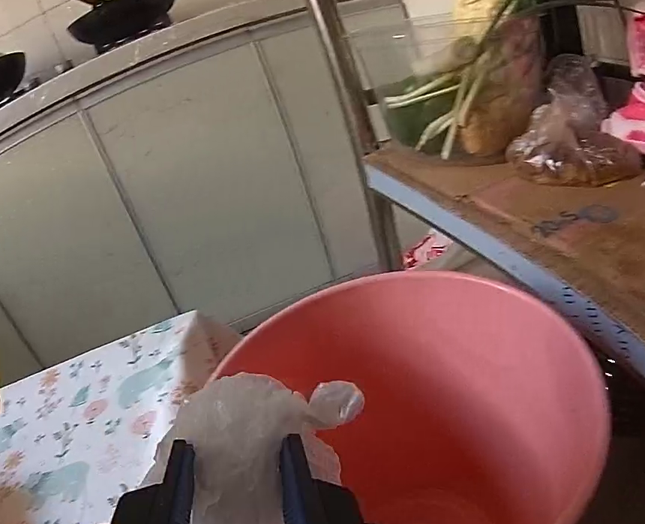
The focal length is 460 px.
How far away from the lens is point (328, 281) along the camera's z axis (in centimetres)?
120.0

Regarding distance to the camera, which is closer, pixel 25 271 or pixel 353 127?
pixel 353 127

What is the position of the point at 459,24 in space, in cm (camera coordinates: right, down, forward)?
(13.7, -22.5, 38.3)

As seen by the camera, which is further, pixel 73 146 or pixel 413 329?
pixel 73 146

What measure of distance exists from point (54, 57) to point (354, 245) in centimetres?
111.3

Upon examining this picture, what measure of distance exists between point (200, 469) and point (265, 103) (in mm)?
959

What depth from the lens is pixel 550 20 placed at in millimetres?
418

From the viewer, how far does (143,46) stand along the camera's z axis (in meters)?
0.829

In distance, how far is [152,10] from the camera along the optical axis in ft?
3.288

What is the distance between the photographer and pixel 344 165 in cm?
109.1

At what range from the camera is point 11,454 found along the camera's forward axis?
29.4 cm

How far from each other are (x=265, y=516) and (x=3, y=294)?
1085 millimetres

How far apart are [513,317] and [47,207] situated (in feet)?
3.129

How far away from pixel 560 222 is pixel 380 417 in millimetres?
209

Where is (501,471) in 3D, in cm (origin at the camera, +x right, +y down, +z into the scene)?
(14.5, 15.2, 31.2)

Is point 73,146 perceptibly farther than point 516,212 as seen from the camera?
Yes

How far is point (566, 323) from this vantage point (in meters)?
0.232

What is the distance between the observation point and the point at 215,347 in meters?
0.381

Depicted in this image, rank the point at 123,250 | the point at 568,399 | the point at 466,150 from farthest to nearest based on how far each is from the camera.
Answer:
the point at 123,250 → the point at 466,150 → the point at 568,399

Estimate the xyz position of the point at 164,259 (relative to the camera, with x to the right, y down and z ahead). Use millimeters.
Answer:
(-363, -11, 1027)

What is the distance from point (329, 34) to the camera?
520 millimetres

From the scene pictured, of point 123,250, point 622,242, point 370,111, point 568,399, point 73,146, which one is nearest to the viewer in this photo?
point 568,399

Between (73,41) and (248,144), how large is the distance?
79.8cm
